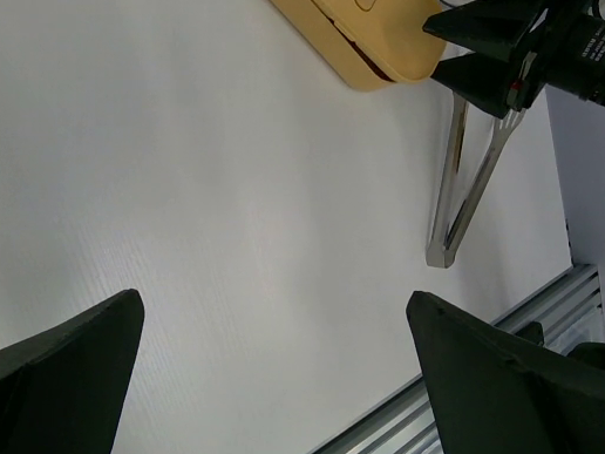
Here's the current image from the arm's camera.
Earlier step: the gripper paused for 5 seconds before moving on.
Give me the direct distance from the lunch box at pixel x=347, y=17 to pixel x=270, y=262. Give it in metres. 0.229 meters.
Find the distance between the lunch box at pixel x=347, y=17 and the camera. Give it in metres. 0.412 meters.
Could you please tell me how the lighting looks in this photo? Soft and slightly dim
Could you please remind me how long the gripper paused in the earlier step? The gripper paused for 5 seconds.
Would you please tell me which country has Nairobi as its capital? Kenya
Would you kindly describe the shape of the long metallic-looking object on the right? It is a narrow V shape with two long arms joined at one end.
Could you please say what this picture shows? It shows a pale tabletop with a mustard-yellow box at the top, a V-shaped metallic-looking object on the right, and black gripper parts at the edges.
